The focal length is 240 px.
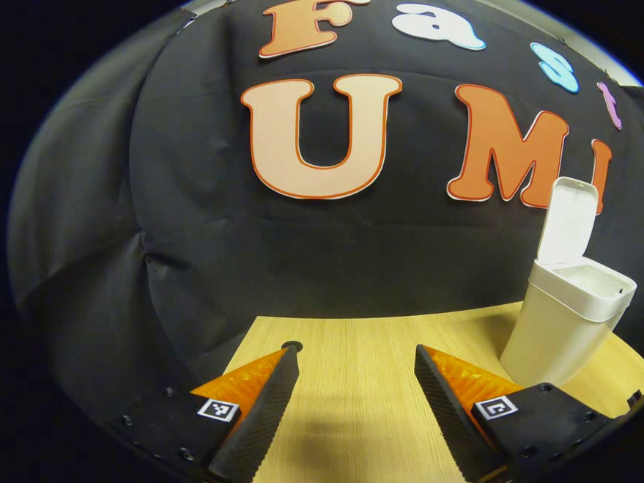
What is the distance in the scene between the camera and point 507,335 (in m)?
0.45

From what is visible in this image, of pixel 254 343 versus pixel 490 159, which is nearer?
pixel 490 159

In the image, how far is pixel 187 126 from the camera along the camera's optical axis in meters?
0.39

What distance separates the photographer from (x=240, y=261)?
52.3 centimetres

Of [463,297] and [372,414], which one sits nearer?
[372,414]

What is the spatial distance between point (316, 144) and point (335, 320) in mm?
499

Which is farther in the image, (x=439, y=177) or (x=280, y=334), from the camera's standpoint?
(x=280, y=334)

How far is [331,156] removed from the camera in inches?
16.46

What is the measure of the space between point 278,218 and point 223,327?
0.36m

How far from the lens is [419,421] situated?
27.4 cm

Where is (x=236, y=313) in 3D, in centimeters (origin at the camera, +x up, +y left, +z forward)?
(-20.7, 22.9, 55.8)

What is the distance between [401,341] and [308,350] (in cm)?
23.2

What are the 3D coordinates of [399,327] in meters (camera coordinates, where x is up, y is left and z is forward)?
(-0.264, -0.202, 0.563)

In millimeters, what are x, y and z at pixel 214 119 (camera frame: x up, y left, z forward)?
(296, 243, 404)

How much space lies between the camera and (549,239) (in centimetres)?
29.5

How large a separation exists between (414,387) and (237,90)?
0.79 metres

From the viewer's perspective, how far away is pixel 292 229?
48.7 centimetres

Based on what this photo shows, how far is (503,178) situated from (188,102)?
701 millimetres

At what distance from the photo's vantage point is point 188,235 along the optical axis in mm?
466

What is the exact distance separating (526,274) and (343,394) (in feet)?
1.77

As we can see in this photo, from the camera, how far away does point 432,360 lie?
100 millimetres
